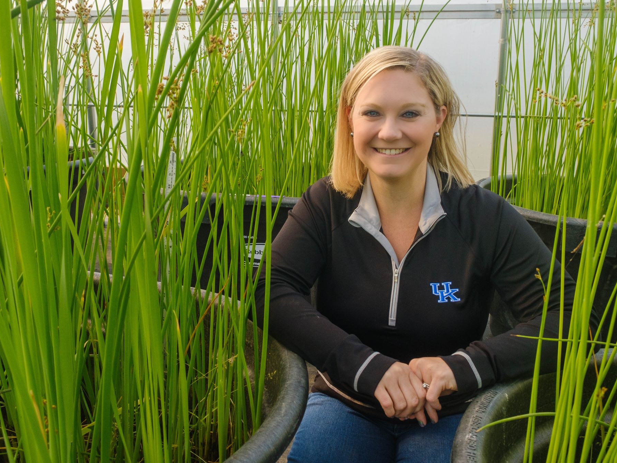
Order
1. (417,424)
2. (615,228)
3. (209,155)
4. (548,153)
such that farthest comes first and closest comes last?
(548,153), (615,228), (417,424), (209,155)

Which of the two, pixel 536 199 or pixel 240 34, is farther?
pixel 536 199

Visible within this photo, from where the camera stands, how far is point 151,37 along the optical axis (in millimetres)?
570

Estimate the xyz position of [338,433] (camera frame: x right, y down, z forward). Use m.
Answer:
(0.05, 0.34, 0.94)

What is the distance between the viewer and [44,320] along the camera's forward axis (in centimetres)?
34

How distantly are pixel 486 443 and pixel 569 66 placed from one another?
2.99 m

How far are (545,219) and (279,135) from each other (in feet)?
2.44

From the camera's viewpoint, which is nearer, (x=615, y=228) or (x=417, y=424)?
(x=417, y=424)

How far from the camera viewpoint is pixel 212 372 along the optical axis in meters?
0.73

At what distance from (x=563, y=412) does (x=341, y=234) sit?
0.64 meters

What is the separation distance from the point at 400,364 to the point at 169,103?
1.70ft

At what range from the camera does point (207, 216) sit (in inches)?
58.8

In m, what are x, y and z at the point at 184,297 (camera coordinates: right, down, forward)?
(-0.13, 0.07, 0.59)

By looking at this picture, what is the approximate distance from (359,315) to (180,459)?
52cm

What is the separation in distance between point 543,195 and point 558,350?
1408mm

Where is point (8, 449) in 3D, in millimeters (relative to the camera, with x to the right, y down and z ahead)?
(-218, 159, 405)

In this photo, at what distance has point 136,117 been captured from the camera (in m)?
0.49

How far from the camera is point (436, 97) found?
109 cm

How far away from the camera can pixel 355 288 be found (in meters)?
1.06

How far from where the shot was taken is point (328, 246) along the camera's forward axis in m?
1.08

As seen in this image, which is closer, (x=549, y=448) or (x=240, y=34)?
(x=549, y=448)

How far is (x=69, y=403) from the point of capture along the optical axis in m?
0.39

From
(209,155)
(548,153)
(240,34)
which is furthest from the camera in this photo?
(548,153)
